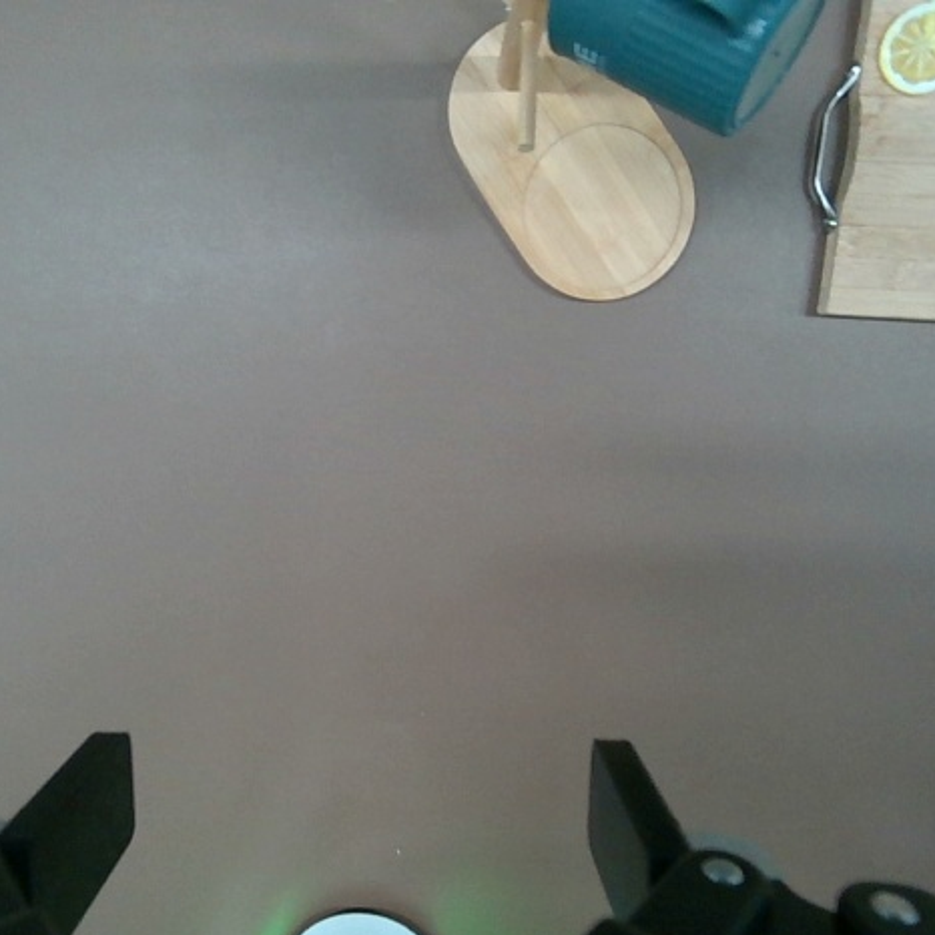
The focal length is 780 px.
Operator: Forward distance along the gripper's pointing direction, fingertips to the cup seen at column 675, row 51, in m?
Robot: 0.187m
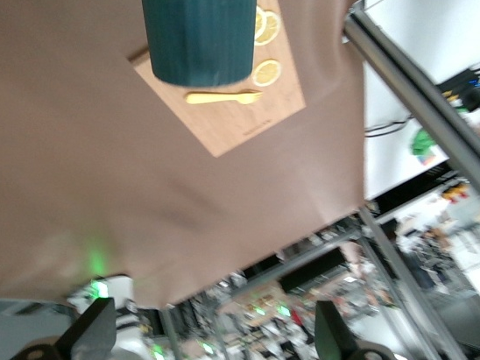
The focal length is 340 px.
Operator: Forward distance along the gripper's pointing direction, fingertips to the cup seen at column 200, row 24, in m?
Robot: 0.049m
